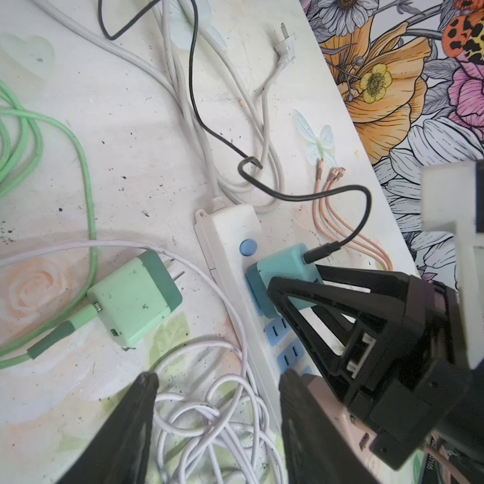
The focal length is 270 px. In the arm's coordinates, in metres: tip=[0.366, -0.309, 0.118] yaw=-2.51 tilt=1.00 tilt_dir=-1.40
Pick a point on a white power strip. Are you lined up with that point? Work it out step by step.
White power strip: at (226, 226)
Going straight down, the gripper lands at: (121, 374)
Gap right in the image: about 0.066 m
Gap up in the image: about 0.103 m
Image right, in the arm's axes = (cos(yaw), sin(yaw)) = (cos(-2.51), sin(-2.51)) = (-0.807, -0.590)
Image up, in the arm's axes = (-sin(yaw), cos(yaw)) = (0.590, -0.807)
Move = gap right * image right + gap up * image up = 0.066 * (-0.807, -0.590) + 0.103 * (0.590, -0.807) = (0.008, -0.122) m
New position = tip + move = (0.366, -0.309) + (0.008, -0.122) = (0.374, -0.431) m
Length of the move = sqrt(0.008^2 + (-0.122)^2) = 0.122 m
Lined up (within 0.02 m)? 0.122 >= 0.02, so no
